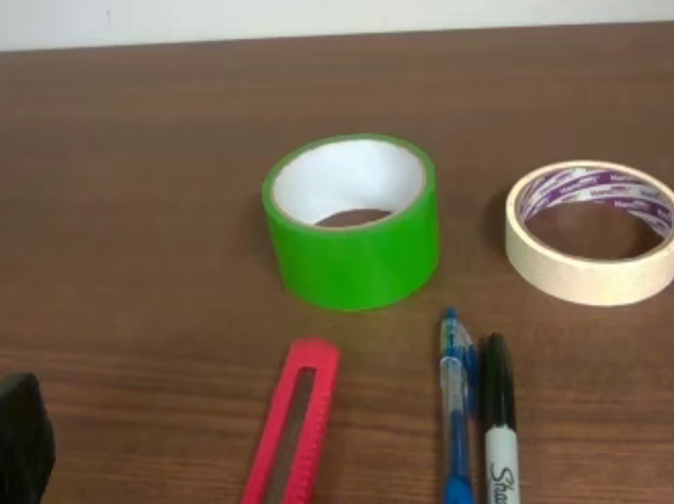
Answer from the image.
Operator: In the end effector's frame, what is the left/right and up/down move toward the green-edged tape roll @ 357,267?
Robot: 8 mm to the left, 108 mm down
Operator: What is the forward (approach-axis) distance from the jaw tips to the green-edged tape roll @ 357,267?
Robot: Approx. 201 mm
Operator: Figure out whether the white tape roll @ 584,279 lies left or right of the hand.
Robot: Right
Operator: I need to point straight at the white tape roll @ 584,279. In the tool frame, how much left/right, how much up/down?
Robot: 101 mm to the right, 112 mm down
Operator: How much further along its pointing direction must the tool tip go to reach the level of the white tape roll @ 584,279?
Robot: Approx. 196 mm
